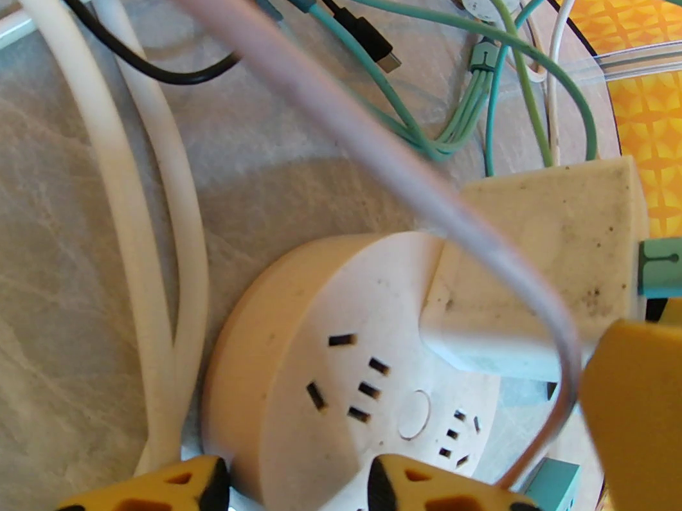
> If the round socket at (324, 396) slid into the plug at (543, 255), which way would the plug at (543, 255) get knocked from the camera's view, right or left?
Right
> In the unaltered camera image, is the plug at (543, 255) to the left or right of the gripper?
Right
